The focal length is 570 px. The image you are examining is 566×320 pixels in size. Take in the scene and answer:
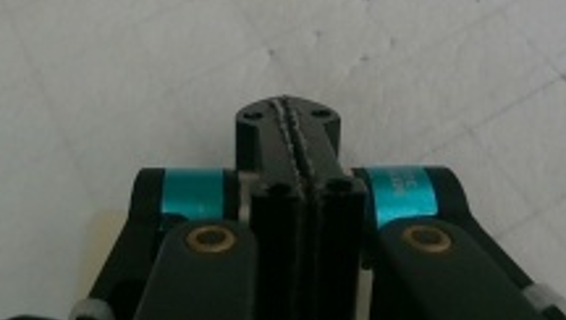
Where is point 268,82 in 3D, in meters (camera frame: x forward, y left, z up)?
(0.116, 0.003, 0.016)

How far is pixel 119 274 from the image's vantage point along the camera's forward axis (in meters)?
0.070

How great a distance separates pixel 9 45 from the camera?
0.393 ft

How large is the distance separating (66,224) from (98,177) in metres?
0.011

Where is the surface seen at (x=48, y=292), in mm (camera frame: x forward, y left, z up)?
(99, 42, -24)

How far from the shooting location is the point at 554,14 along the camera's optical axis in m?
0.122

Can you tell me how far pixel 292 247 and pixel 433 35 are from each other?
2.54 inches

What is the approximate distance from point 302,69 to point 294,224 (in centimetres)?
4.9

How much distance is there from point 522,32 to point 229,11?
6.1 centimetres

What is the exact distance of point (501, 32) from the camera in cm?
12.0

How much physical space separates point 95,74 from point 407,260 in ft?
0.260

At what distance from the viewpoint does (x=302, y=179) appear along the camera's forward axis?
0.080m

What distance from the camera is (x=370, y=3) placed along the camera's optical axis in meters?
0.123

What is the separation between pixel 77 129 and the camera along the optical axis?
0.366ft

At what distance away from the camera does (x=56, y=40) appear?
0.395 feet

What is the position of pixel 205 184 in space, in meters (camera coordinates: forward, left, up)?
(0.081, 0.011, -0.003)

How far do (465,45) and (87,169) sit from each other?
3.15 inches

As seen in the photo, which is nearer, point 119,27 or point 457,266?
point 457,266

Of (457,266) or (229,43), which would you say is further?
(229,43)

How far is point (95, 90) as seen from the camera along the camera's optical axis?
115 mm

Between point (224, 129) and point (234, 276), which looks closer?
point (234, 276)
